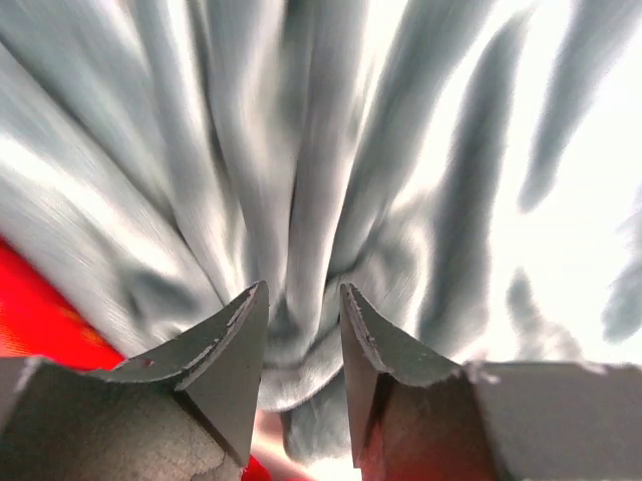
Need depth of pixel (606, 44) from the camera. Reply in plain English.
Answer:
181 millimeters from the camera.
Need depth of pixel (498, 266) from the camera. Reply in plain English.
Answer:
225 millimeters from the camera.
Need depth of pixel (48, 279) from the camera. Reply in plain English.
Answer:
176 millimeters from the camera.
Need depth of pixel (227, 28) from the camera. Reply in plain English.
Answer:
164 millimeters from the camera.
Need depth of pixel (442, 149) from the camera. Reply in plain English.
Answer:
200 millimeters from the camera.
